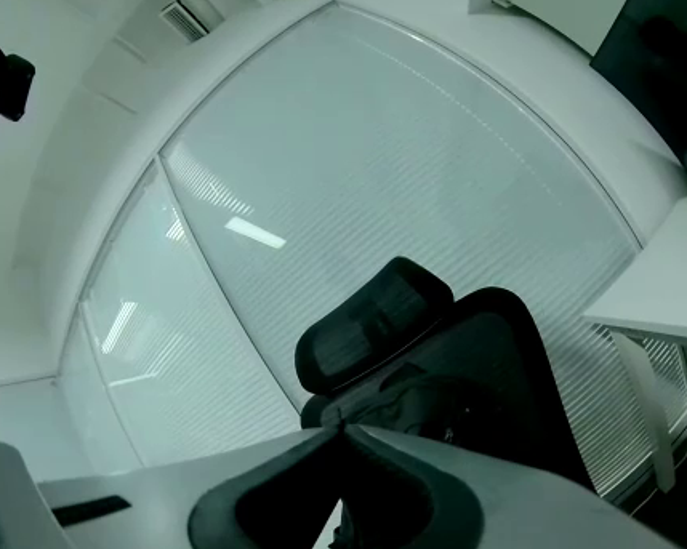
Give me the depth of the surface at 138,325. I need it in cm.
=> Estimated at 91.3 cm.
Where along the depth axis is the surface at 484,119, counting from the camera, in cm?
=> About 63.0 cm.
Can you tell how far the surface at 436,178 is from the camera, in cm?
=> Maybe 65.1 cm.
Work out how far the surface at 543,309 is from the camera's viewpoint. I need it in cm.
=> The camera is 53.2 cm from the surface at 543,309.
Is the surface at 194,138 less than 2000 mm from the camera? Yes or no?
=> yes
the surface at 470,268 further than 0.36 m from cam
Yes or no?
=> yes
